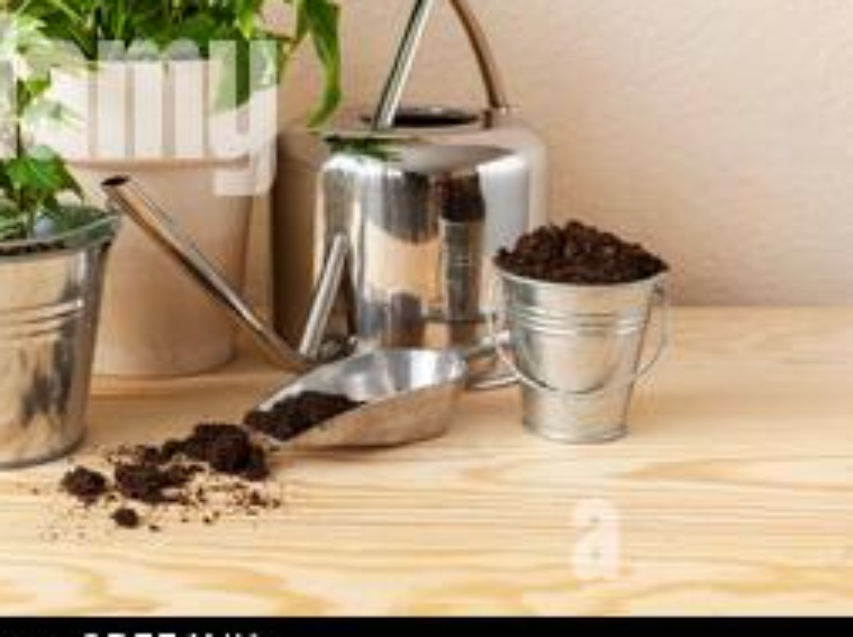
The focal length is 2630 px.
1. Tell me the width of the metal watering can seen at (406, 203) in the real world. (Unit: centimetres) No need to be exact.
It measures about 12 cm.
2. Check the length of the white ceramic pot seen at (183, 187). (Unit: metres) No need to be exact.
Roughly 0.15 m at its longest.
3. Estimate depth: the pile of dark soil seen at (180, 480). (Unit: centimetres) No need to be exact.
114 cm from the camera.
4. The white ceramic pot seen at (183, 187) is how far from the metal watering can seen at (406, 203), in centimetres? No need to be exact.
Roughly 11 cm.
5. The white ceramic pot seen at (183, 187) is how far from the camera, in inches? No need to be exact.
About 50 in from the camera.
